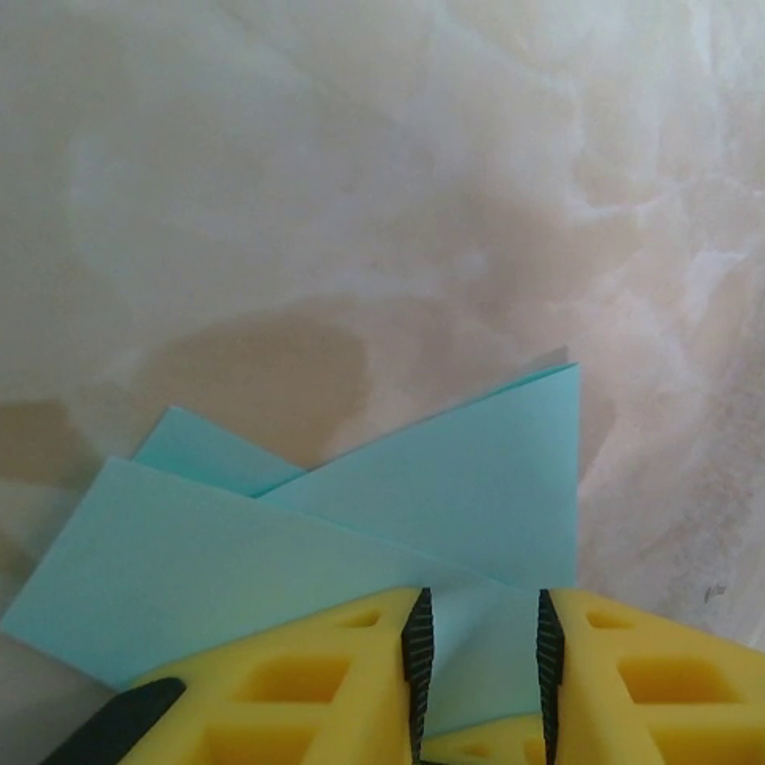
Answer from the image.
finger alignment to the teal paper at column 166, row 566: left: 33 mm / up: 27 mm
